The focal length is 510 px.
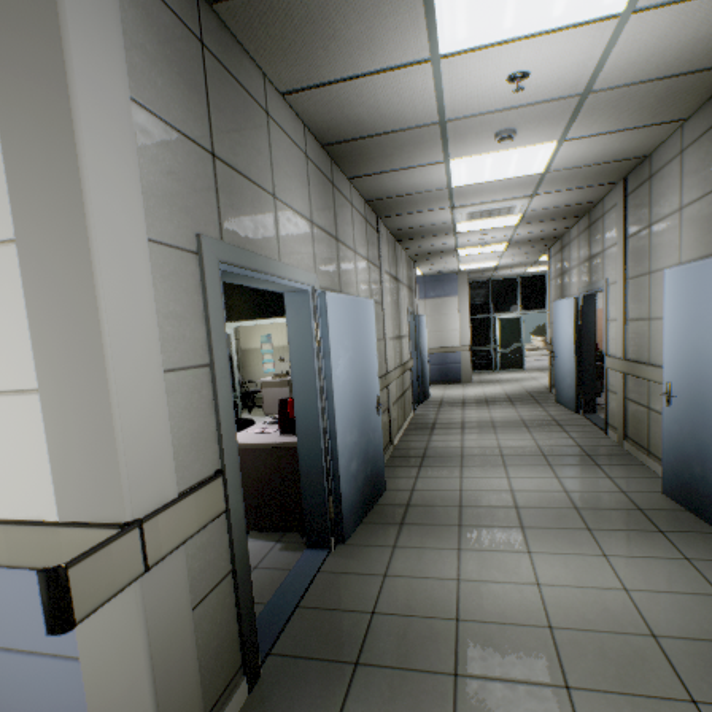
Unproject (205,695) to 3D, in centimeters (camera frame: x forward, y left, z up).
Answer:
(196, 63, -143)

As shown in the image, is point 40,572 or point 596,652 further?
point 596,652

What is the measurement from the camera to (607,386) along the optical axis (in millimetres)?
7569

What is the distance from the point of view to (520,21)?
3024 millimetres

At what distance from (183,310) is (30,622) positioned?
4.39 feet

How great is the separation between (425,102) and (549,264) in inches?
370

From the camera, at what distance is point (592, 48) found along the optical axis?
3.42 m

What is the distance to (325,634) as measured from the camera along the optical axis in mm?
2789

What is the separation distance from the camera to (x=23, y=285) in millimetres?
1604

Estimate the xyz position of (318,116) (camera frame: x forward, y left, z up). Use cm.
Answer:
(389, 29, 171)

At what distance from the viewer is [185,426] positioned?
78.6 inches

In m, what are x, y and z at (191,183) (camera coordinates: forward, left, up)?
(2.23, 0.72, 0.73)

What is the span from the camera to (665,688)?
7.55 feet

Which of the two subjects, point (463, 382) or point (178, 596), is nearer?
point (178, 596)

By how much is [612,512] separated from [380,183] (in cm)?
395

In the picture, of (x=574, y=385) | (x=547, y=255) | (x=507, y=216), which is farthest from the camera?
(x=547, y=255)

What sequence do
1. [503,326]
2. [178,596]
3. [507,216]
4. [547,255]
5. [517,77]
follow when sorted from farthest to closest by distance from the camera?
[503,326], [547,255], [507,216], [517,77], [178,596]

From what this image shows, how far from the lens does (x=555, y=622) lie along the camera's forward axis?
9.38ft

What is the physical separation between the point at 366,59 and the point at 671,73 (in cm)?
221

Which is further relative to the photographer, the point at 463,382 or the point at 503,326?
the point at 503,326

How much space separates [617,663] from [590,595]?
2.23 ft

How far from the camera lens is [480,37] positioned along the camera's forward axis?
3.13 metres

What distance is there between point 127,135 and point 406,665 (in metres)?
2.67
